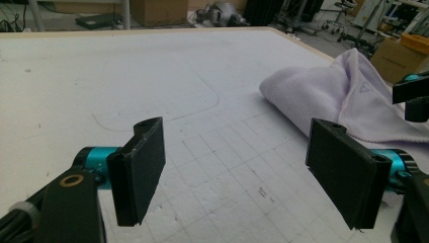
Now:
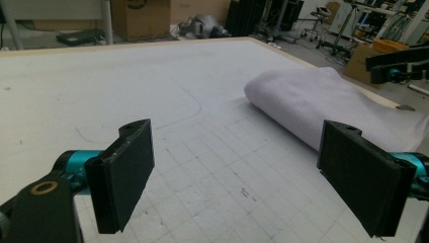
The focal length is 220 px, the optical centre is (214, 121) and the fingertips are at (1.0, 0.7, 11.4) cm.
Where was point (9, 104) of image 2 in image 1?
[29, 87]
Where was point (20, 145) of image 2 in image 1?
[38, 128]
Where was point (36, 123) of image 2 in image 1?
[54, 106]
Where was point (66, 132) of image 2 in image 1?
[83, 117]
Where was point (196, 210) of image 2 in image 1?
[212, 207]
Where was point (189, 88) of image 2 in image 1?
[207, 78]
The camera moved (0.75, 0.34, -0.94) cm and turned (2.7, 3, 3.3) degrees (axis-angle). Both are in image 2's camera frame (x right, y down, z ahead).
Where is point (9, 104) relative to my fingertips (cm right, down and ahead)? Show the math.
Same point in image 1: (29, 87)
Lens distortion: small
Corrected for the turn = (29, 87) rotated by (-2.7, -3, -3.3) degrees = (8, 108)
Disparity in y = 108 − 104 = 4 px, too small to triangulate
Estimated depth ≈ 22.7 cm
Right of the camera ≈ -21.4 cm
Down from the camera ≈ -1.7 cm
From the fingertips = (right, down, depth) − fingertips = (-21.4, -1.7, 22.7) − (1.0, 0.7, 11.4) = (-22.4, -2.4, 11.3) cm
Between the fingers? no
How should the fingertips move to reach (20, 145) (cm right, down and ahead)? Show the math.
Same point in image 1: (38, 128)
Lens distortion: small
Corrected for the turn = (38, 128) rotated by (-2.7, -3, -3.3) degrees = (19, 150)
Disparity in y = 150 − 145 = 5 px, too small to triangulate
Estimated depth ≈ 18.9 cm
Right of the camera = (x − centre x) × depth ÷ focal length = (20 − 214) × 18.9 ÷ 220 = -16.7 cm
Down from the camera = (y − centre y) × depth ÷ focal length = (145 − 121) × 18.9 ÷ 220 = 2.1 cm
From the fingertips = (right, down, depth) − fingertips = (-16.7, 2.1, 18.9) − (1.0, 0.7, 11.4) = (-17.7, 1.4, 7.5) cm
Between the fingers? no
